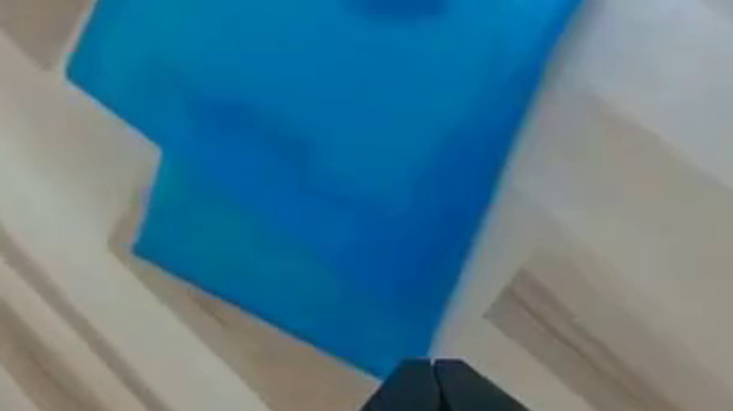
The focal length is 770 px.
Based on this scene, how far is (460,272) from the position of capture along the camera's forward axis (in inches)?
11.43

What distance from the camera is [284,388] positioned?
0.32 metres

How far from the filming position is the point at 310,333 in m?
0.30

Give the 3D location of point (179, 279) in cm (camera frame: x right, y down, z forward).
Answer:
(-7.8, 3.1, 32.4)

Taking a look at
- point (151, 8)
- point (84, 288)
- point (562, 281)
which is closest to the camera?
point (562, 281)

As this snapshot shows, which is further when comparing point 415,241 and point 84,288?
point 84,288

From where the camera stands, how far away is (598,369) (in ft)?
0.89

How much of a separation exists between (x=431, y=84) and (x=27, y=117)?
0.21m

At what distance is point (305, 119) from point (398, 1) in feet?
0.17

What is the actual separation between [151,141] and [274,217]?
68 millimetres

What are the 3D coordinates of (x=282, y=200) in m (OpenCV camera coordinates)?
(-0.030, -0.001, 0.279)

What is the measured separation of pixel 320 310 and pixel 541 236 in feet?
0.29

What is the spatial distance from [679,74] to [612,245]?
6.2 cm

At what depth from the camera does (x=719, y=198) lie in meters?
0.26

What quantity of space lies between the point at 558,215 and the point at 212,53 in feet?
0.46

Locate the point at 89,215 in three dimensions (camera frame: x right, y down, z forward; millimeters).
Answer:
(-127, 5, 355)

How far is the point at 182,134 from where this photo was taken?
29.9cm

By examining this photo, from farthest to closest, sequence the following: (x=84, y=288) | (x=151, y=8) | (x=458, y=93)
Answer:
(x=84, y=288) → (x=151, y=8) → (x=458, y=93)

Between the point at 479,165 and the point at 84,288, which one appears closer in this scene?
the point at 479,165

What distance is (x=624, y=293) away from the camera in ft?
0.88

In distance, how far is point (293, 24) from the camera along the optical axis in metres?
0.28

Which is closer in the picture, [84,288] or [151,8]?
[151,8]

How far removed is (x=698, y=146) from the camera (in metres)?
0.26
